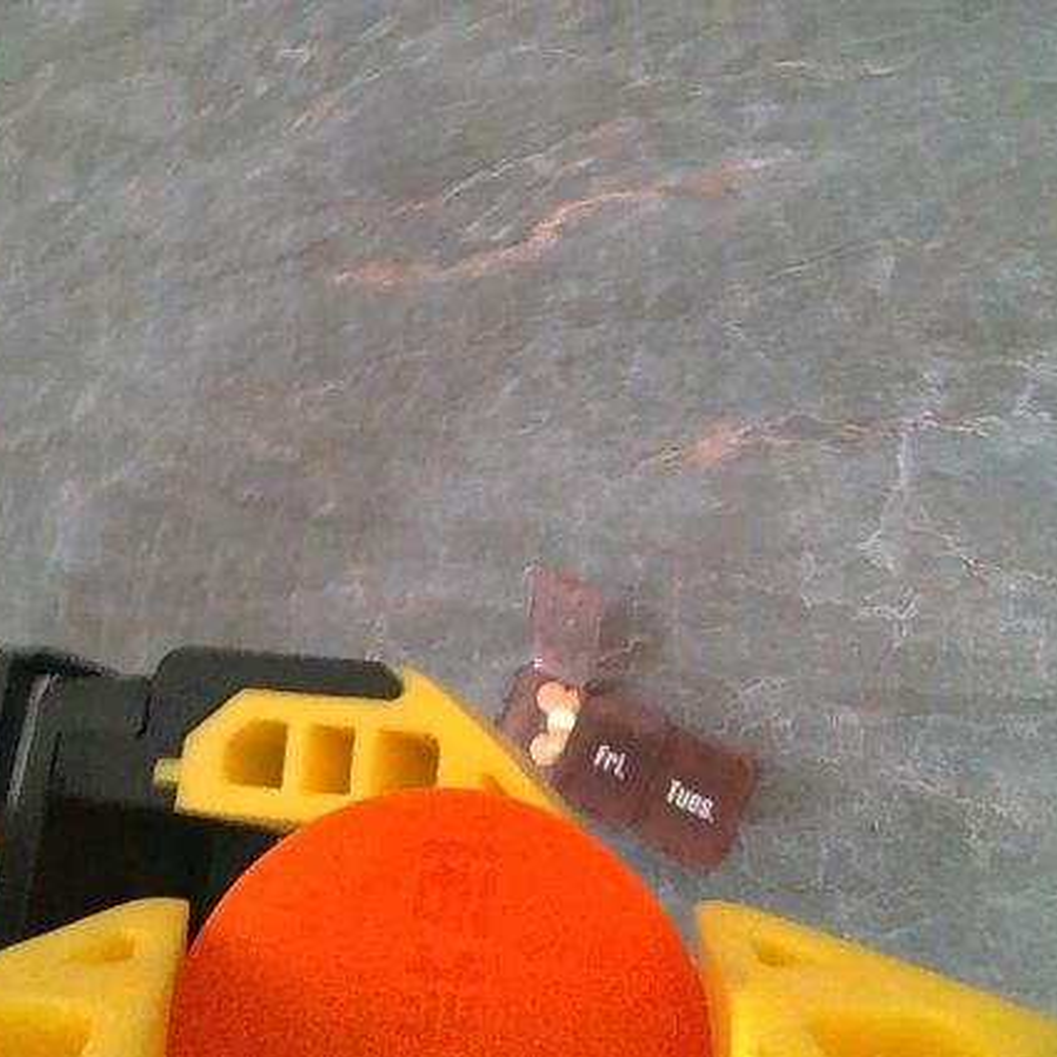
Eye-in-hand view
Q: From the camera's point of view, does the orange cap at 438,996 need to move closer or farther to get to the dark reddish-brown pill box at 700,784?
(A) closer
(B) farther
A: B
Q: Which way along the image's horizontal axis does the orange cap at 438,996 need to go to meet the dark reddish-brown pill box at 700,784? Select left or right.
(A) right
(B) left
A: A
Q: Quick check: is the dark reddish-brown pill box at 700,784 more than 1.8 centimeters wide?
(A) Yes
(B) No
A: A
